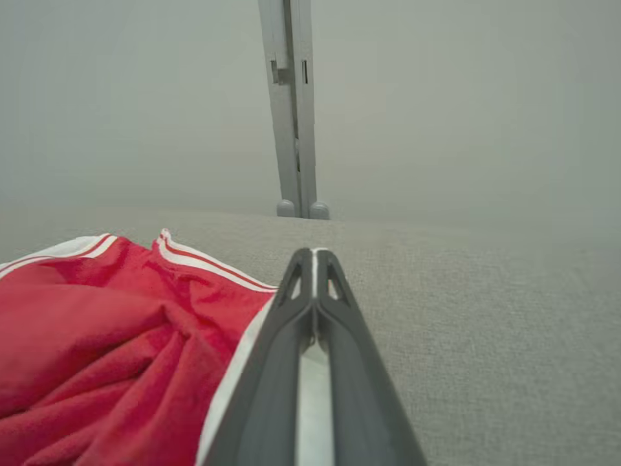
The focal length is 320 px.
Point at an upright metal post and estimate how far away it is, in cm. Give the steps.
Pixel: (288, 111)
Endpoints: (271, 110), (314, 107)
Size in pixels = sqrt((314 - 271)**2 + (110 - 107)**2) = 43 px
Real size ~ 7.9 cm
Depth = focal length * real size / size in pixels = 320 * 7.9 / 43 = 58.8 cm
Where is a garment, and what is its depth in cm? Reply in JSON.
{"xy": [50, 336], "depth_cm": 15.0}
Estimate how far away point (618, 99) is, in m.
0.463
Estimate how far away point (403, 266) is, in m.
0.288
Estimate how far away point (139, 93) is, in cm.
61.1
